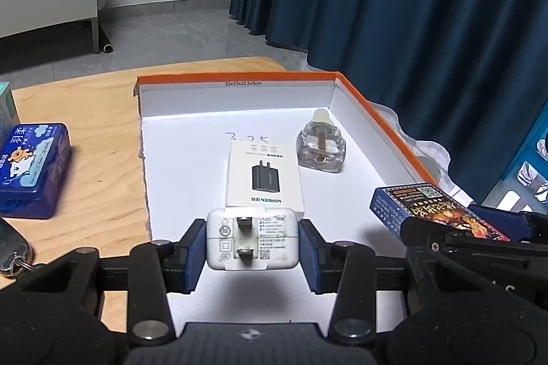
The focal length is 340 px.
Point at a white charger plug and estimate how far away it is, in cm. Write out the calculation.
Position in the image: (245, 238)
Endpoints: (252, 207), (252, 269)
Apparent span = 269 − 207 = 62 px
Physical span ≈ 2.6 cm
Distance from the camera = focal length × physical span ÷ apparent span = 340 × 2.6 ÷ 62 = 14.3 cm
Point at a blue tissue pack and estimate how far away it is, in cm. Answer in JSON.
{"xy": [26, 178], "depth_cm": 21.7}
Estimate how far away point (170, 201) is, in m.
0.27
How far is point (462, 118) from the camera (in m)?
0.89
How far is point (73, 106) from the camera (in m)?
0.34
